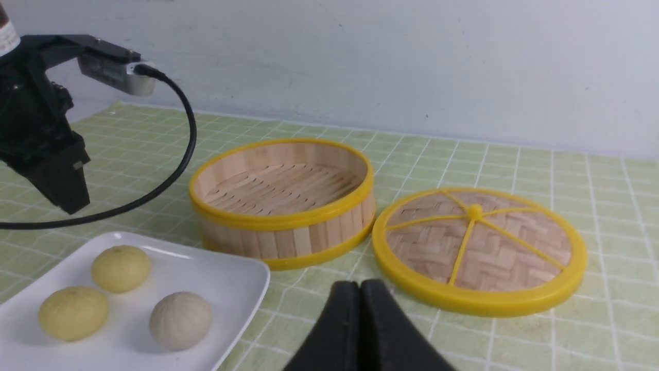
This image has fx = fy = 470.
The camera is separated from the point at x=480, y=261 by 19 inches.
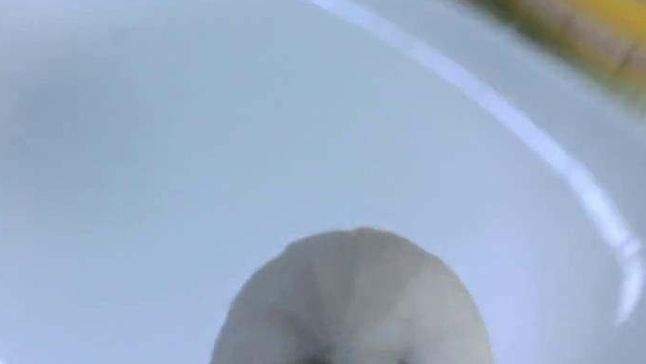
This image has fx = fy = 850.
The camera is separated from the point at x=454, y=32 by 10 inches.
